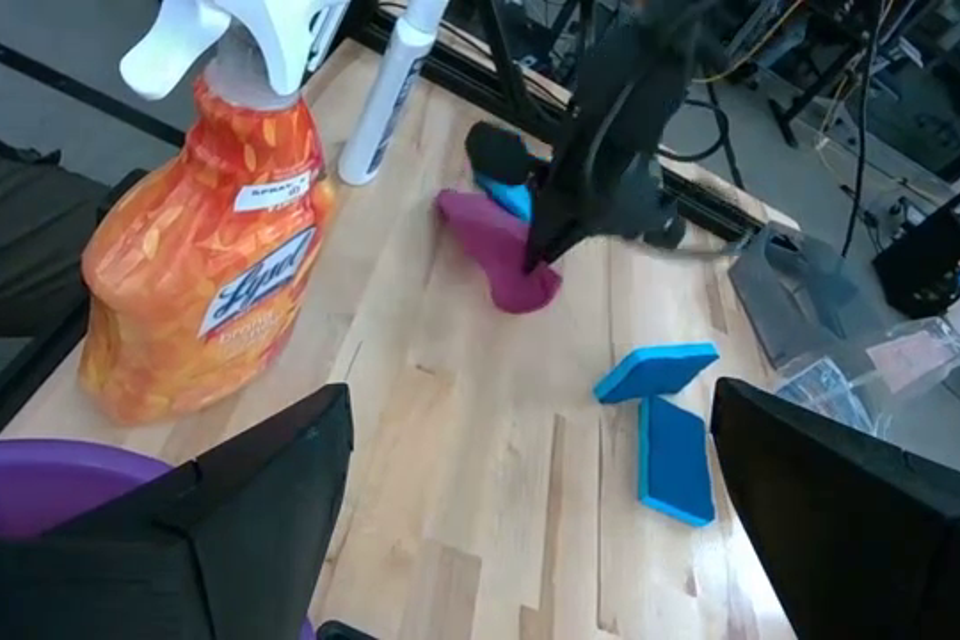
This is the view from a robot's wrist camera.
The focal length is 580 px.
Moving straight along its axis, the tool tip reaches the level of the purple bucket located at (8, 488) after 5.1 centimetres.
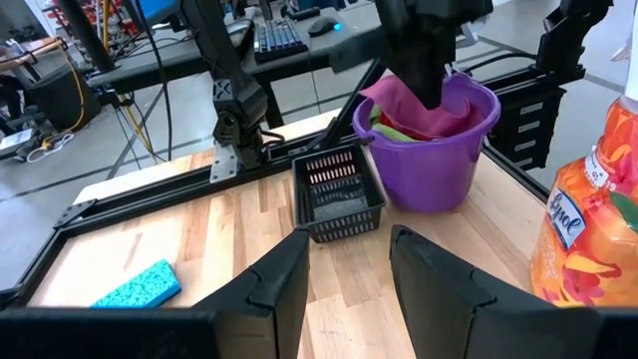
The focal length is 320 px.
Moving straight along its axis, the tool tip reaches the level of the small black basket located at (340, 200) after 35.2 centimetres.
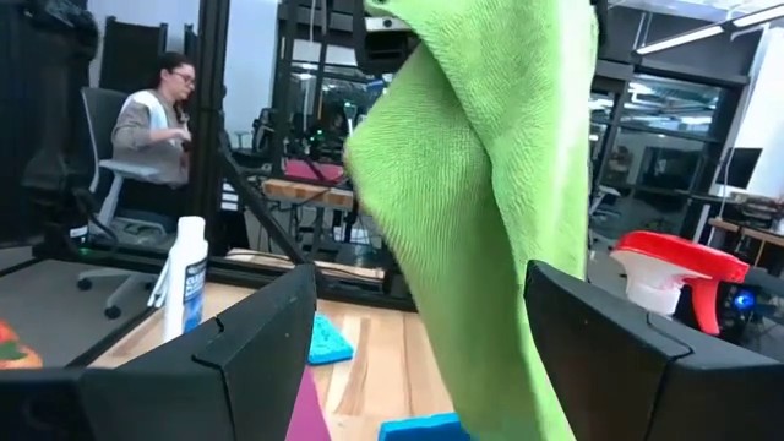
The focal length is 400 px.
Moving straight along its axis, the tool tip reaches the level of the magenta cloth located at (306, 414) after 23.2 centimetres.
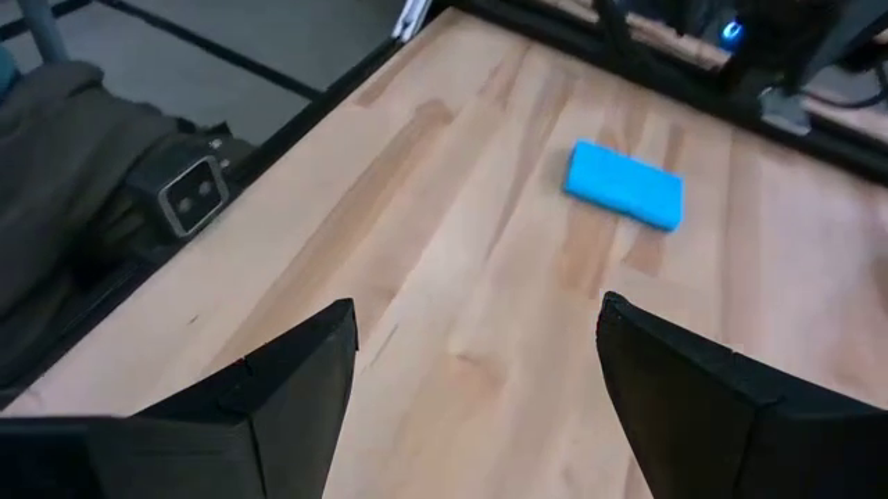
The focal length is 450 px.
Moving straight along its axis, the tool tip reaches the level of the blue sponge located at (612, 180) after 29.9 centimetres.
